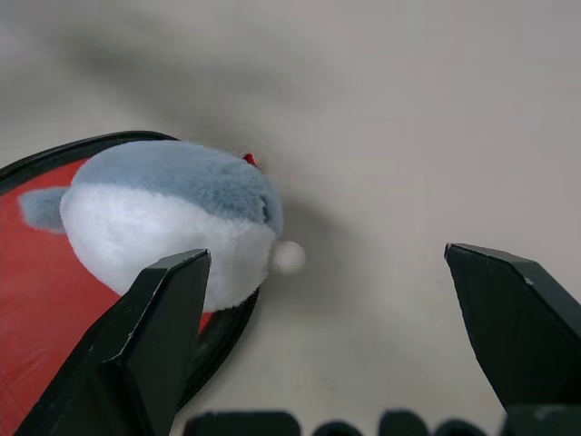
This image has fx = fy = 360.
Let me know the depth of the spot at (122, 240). Close to 12.7 centimeters.
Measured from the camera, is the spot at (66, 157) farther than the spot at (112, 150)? Yes
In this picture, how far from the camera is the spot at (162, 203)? Around 12.7 centimeters.
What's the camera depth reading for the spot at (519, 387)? 7.2 centimeters.
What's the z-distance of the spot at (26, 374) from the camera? 16.2 centimeters, roughly.
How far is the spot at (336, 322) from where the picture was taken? 17.5 centimeters from the camera.
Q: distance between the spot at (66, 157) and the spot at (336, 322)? About 19.0 centimeters apart.
